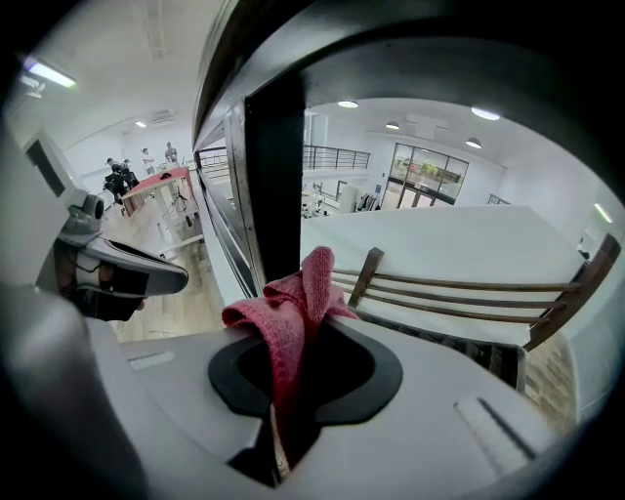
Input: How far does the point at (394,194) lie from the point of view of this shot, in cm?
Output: 605.8 cm.
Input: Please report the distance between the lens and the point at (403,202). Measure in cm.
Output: 584.8 cm.
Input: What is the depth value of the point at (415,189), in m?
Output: 5.255 m.
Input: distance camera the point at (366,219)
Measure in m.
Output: 1.519 m.
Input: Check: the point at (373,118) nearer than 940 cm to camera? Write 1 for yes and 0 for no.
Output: 1
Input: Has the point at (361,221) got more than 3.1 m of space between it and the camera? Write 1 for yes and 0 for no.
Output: 0
